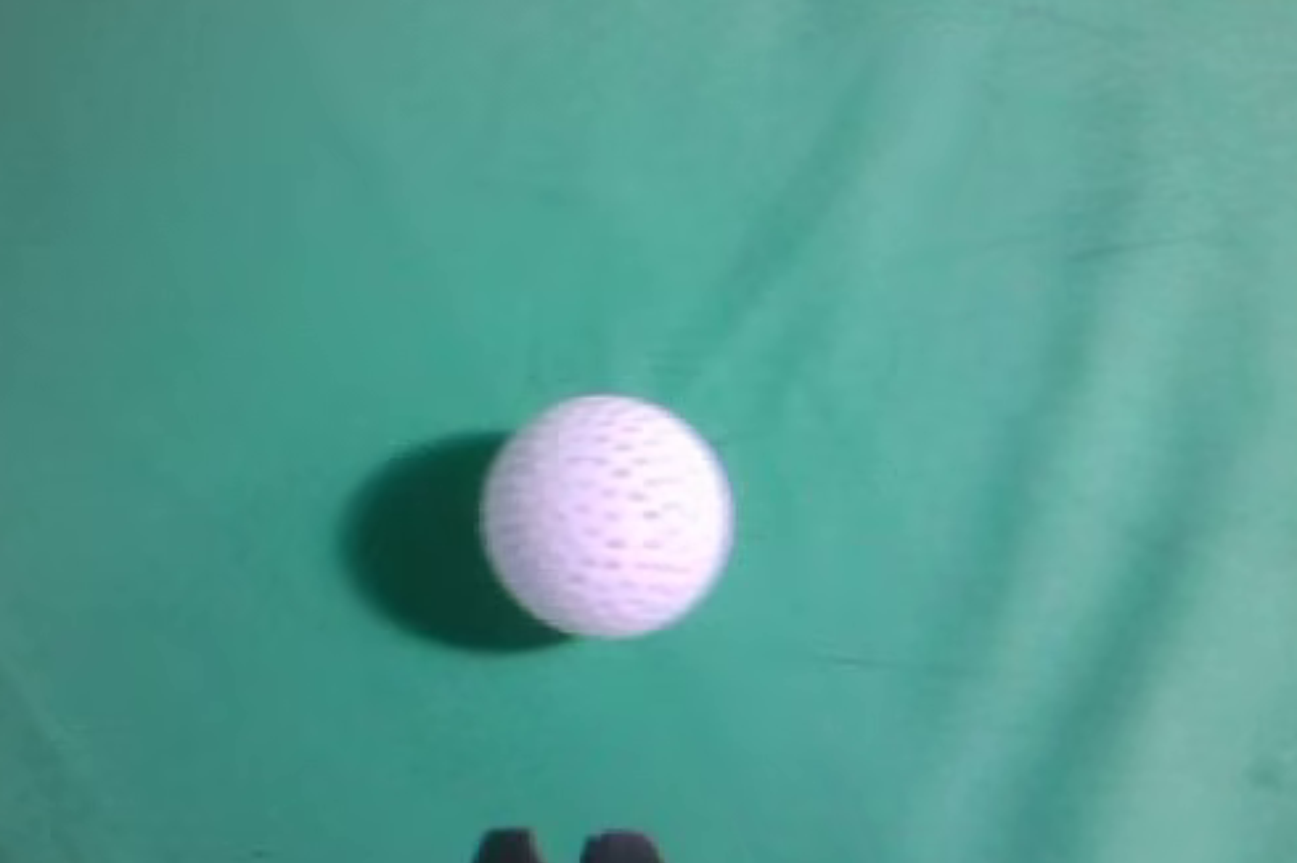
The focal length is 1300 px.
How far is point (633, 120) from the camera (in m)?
0.26
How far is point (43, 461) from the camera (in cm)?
24.9
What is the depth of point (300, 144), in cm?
26.1
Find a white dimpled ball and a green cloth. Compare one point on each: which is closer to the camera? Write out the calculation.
White dimpled ball: at (607, 509), depth ≈ 20.0 cm
Green cloth: at (109, 255), depth ≈ 25.8 cm
Compare the depths: 20.0 < 25.8
Closer: white dimpled ball
